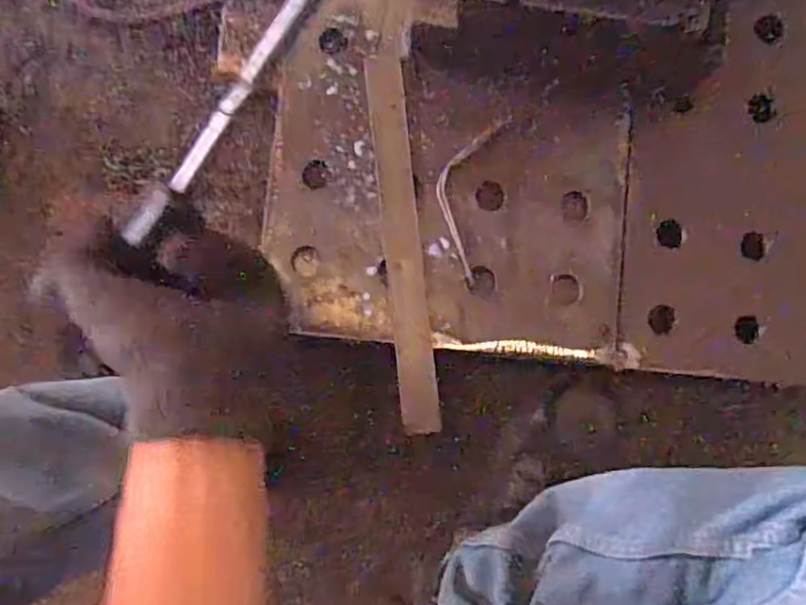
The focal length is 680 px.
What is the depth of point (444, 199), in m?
0.582
